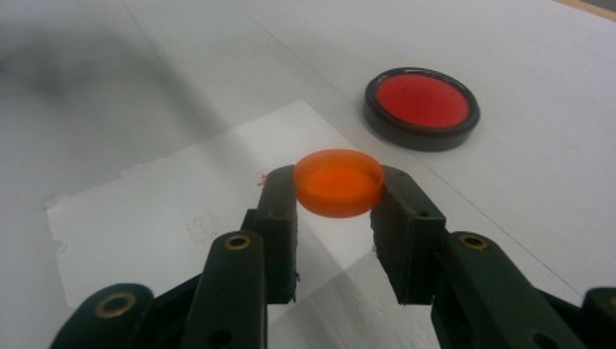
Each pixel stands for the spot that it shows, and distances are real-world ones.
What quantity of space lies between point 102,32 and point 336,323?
28.4cm

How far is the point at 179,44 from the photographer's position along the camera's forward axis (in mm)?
249

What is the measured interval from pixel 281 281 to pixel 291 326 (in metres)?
0.056

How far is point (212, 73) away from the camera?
225 mm

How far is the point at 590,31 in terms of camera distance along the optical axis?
28.6 cm

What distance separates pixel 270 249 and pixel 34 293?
0.379 ft

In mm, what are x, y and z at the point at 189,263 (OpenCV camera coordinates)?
(-49, 38, 131)

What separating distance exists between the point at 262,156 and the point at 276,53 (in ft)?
0.365

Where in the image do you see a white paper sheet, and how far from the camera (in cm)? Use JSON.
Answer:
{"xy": [167, 211], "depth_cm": 14.8}

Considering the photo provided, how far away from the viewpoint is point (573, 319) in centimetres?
5.7

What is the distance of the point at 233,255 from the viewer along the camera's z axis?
63mm

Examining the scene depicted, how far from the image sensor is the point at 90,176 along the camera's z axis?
160mm

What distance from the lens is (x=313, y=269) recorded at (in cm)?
13.2

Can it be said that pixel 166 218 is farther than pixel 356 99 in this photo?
No

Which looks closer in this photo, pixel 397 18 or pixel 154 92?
pixel 154 92

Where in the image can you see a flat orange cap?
(339, 179)

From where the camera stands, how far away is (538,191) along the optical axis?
0.534 ft

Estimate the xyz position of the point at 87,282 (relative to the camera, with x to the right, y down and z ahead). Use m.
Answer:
(-0.088, 0.043, 0.125)

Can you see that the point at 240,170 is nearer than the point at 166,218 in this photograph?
No
